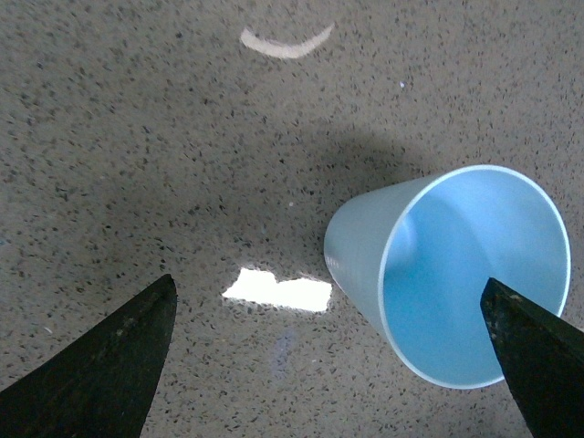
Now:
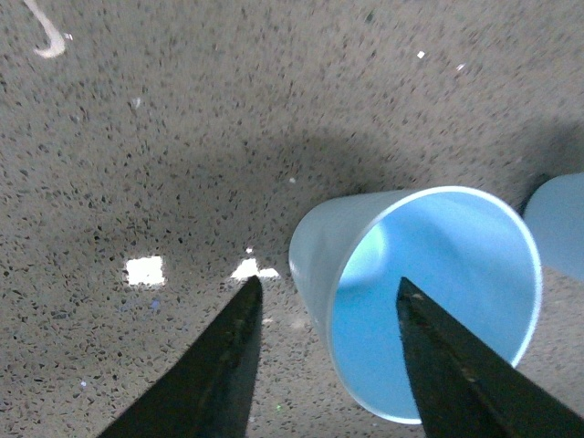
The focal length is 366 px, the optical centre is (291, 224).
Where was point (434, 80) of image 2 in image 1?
out of view
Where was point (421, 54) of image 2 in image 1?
out of view
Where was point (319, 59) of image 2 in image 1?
out of view
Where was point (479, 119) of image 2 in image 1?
out of view
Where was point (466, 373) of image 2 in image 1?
on the gripper
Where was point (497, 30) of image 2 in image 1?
out of view
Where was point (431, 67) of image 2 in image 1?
out of view
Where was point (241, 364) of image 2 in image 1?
on the gripper
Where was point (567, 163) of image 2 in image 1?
out of view
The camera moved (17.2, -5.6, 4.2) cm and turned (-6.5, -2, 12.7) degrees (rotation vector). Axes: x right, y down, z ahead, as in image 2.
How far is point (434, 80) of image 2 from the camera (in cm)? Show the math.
Same point in image 1: out of view, so can't triangulate
Depth ≈ 19.3 cm
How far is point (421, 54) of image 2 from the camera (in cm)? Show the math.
Same point in image 1: out of view, so can't triangulate
Depth ≈ 19.0 cm
